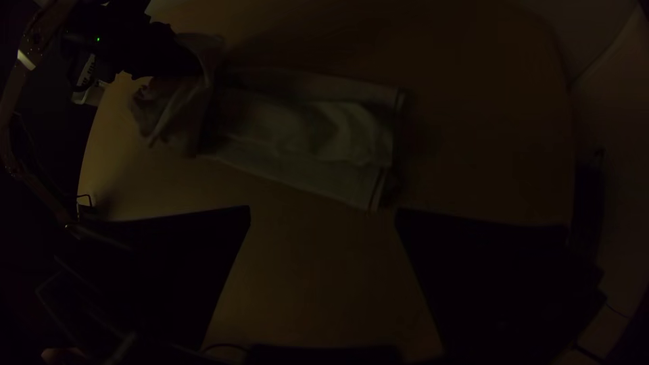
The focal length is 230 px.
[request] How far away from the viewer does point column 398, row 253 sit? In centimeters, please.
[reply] 22.9 centimeters from the camera.
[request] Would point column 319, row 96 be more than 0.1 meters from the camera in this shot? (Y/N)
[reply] Y
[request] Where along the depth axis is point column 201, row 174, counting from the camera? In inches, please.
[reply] It's about 12.2 inches away.
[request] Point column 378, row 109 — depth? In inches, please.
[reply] 10.6 inches.
